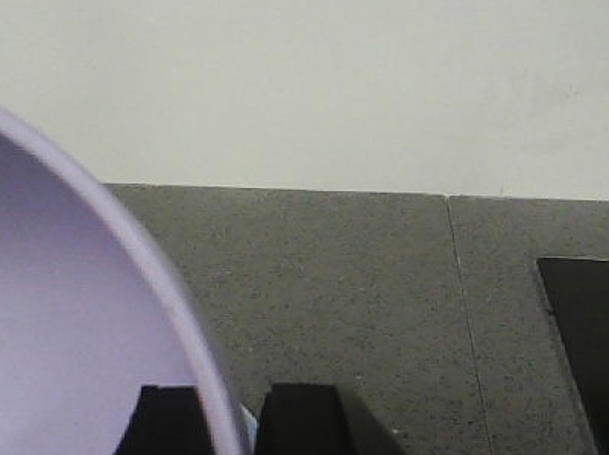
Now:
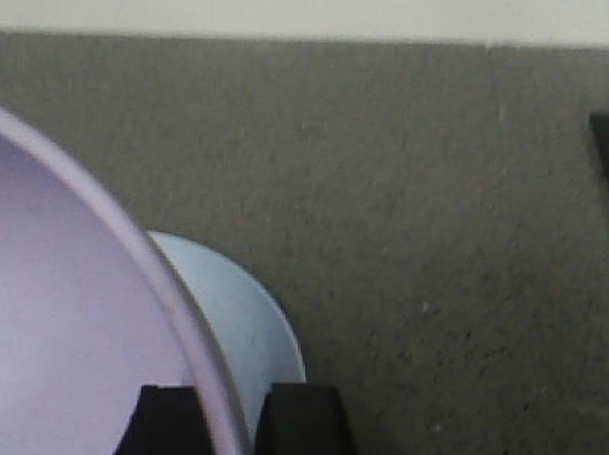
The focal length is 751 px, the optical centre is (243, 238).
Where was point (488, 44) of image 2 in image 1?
[446, 194]
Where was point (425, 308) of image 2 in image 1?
[395, 432]
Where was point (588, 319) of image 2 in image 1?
[543, 442]
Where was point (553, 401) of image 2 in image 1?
out of view
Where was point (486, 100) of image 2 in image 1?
[446, 245]
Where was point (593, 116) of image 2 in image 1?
[540, 259]
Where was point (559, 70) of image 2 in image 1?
[509, 219]
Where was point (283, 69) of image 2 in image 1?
[264, 215]
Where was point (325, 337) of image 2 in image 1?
out of view
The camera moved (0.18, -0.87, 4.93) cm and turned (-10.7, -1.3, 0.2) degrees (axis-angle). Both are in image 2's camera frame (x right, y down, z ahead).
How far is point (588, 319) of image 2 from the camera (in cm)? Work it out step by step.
In image 1: (543, 442)
Lens distortion: small
With the camera's turn undone = (543, 442) rotated by (10.7, 1.3, -0.2) degrees = (553, 297)
Parallax in x = 553 − 588 = -35 px
Pixels from centre = 553 − 243 = 310 px
Depth = (focal length × move right − pixels from centre × move ahead) / parallax = (751 × 0.18 − 310 × 4.93) / (-35) = (135.18 − 1528.3) / (-35) = -1393.12 / (-35) = 39.8 cm
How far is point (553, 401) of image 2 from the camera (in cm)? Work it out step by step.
In image 1: out of view, so can't triangulate
Depth ≈ 37.3 cm
